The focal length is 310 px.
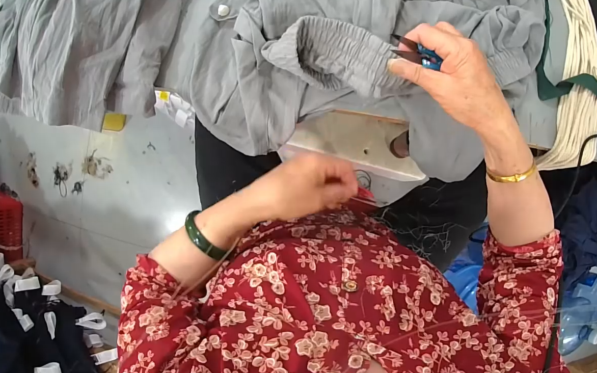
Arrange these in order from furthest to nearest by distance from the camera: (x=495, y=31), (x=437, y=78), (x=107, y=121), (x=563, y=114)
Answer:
1. (x=107, y=121)
2. (x=563, y=114)
3. (x=495, y=31)
4. (x=437, y=78)

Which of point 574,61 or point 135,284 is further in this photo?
point 574,61

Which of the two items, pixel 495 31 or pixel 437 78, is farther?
pixel 495 31

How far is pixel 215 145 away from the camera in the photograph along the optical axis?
47.2 centimetres

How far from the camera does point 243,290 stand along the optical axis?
0.301m

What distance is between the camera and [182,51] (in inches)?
13.75

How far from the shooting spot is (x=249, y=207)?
31.5 centimetres

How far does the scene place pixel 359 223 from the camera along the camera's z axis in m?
0.477

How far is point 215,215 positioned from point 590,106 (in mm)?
594

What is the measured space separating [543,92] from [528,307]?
322mm

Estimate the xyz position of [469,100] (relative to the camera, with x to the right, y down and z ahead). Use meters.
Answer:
(0.137, -0.068, 0.219)

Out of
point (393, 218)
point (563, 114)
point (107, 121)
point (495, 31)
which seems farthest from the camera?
point (107, 121)

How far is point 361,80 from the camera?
0.276m

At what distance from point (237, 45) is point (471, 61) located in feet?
0.785

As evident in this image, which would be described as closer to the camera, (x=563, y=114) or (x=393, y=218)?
(x=563, y=114)

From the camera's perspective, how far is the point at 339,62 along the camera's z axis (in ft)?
0.946

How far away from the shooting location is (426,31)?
0.731 feet

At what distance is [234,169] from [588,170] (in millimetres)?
1019

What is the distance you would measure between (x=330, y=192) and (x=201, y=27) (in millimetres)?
251

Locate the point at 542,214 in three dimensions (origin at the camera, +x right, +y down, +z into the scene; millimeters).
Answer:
(243, 36, 245)

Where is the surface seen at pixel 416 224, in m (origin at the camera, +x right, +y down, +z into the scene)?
(0.200, 0.069, 0.511)

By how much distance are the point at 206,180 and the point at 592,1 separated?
0.832m

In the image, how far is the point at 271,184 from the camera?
0.318 meters
